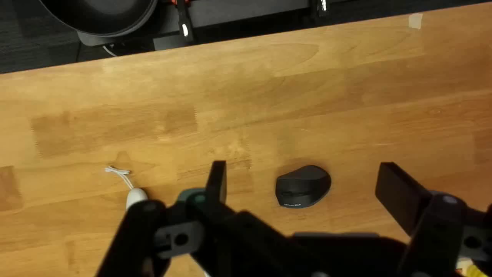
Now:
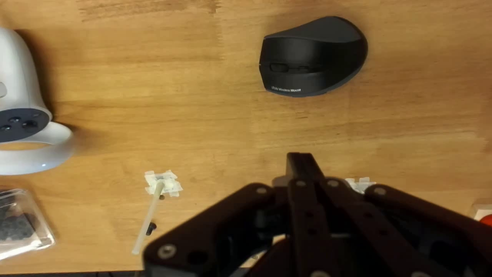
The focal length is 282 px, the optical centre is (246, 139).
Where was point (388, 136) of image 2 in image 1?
[354, 224]
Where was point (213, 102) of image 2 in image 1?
hidden
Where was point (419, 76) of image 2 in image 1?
[361, 188]
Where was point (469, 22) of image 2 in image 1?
[377, 160]
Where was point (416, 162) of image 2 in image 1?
hidden
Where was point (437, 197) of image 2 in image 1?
hidden
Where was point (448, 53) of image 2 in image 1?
[372, 176]
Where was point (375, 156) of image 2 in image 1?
hidden
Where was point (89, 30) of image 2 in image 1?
[180, 184]
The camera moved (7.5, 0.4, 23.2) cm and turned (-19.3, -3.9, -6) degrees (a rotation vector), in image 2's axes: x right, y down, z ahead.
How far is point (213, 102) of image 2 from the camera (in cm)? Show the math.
Same point in image 1: hidden, so can't triangulate
Depth ~ 31.3 cm
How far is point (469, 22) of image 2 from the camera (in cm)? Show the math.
Same point in image 1: (377, 160)
Lens distortion: small
Without the rotation = (377, 160) rotated by (19.3, 3.9, 6) degrees = (407, 78)
Parallax in x = 407 - 469 = -62 px
Pixels from centre = 407 - 246 = 161 px
Depth = (focal length * move right - pixels from centre * move ahead) / parallax = (282 * 7.5 - 161 * 23.2) / (-62) = (2115 - 3735.2) / (-62) = -1620.2 / (-62) = 26.1 cm
